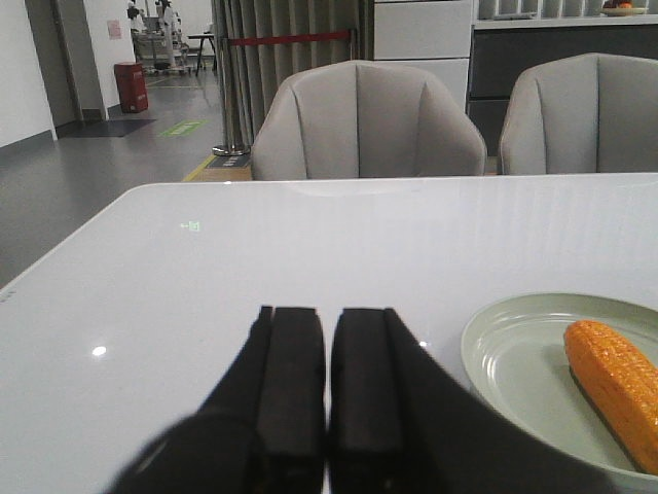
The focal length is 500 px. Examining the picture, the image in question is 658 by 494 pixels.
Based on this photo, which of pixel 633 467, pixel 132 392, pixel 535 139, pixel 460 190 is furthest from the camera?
pixel 535 139

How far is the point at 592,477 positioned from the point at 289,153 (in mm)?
1016

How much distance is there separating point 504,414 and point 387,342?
27.1 centimetres

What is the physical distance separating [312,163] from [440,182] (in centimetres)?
35.0

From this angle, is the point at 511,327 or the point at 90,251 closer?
the point at 511,327

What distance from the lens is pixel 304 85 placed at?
1.087 metres

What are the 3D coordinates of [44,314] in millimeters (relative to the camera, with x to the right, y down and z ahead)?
(-278, 88, 495)

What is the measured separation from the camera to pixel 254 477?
0.068 m

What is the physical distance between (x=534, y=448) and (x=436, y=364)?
0.079 feet

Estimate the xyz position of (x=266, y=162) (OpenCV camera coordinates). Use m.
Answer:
(-0.127, -0.124, 1.011)

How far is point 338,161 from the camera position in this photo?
1.120 m

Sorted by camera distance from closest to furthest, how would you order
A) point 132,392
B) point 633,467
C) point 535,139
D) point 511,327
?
point 633,467 → point 132,392 → point 511,327 → point 535,139

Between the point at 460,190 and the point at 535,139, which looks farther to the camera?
the point at 535,139

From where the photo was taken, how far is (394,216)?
70.4 centimetres

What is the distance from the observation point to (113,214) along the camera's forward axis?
2.450 feet

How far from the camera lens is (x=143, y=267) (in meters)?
0.584

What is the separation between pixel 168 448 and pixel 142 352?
0.400m

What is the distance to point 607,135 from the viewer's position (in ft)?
3.631

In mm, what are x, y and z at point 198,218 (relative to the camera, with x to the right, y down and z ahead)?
(-187, -8, 721)

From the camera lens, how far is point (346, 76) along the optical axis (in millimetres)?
1118

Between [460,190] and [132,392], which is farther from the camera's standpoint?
[460,190]

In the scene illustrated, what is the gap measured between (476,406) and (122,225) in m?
0.700

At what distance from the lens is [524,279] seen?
526mm
